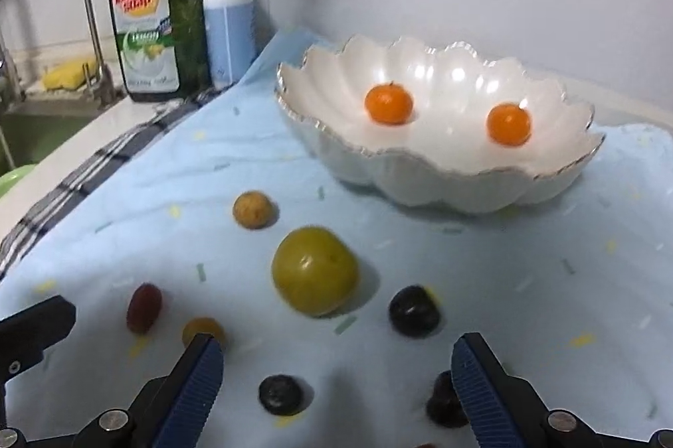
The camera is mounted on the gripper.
If you swept your gaze across the photo from one side edge to the other, which edge, right or left, should you start from to reach the light blue cloth at (598, 292) as late as possible?
Answer: Left.
If I poke the light blue cloth at (598, 292) on its left side, will it slide toward the centre of the photo?
Answer: No.
